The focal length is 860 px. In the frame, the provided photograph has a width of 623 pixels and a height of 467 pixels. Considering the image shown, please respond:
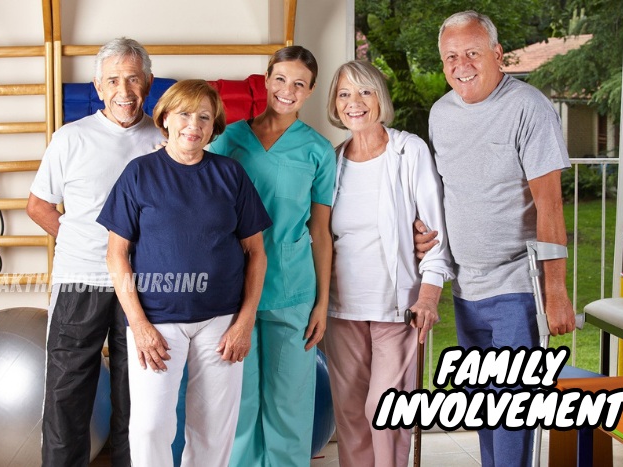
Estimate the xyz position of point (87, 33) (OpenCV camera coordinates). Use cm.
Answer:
(-88, -79, 339)

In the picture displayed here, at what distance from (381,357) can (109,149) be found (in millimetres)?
969

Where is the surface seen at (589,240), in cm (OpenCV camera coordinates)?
(221, 6, 687)

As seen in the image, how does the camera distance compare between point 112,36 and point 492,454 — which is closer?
point 492,454

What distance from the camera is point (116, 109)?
7.80ft

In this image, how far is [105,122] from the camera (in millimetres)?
2427

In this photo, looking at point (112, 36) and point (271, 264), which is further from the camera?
point (112, 36)

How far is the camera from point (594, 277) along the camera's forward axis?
6708 millimetres

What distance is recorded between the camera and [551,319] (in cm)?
224

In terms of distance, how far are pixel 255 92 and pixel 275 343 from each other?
1165 mm

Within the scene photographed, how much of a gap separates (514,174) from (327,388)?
1104 mm

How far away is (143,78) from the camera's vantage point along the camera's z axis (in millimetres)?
2414

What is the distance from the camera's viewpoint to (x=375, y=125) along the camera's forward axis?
2474mm

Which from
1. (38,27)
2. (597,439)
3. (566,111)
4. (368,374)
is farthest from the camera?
(566,111)

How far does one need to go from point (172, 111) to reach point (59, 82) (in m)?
1.25

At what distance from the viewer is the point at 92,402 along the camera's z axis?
8.31 ft

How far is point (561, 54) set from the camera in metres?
6.72

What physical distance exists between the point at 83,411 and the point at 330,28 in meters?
1.76

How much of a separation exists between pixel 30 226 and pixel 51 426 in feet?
3.83

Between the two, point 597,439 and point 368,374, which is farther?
point 368,374

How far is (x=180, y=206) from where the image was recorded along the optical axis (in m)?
2.15

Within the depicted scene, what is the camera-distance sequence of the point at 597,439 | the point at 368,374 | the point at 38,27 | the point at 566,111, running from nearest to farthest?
the point at 597,439, the point at 368,374, the point at 38,27, the point at 566,111

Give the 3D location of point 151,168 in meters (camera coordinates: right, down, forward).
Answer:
(-0.41, -0.17, 2.18)
